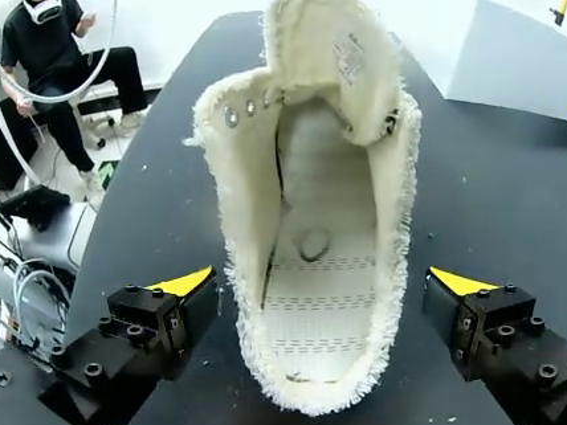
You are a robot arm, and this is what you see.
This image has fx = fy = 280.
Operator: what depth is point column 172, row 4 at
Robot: The depth is 1101 millimeters.
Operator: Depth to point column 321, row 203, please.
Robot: Roughly 189 millimeters.
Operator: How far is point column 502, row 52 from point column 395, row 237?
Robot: Somewhere around 307 millimeters.
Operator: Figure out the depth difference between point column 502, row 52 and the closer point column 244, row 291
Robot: by 102 millimeters
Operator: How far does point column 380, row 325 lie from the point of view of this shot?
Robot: Roughly 103 millimeters from the viewpoint.
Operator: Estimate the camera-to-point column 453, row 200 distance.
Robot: Looks like 197 millimeters.
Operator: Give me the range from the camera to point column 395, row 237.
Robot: Depth: 107 millimeters.
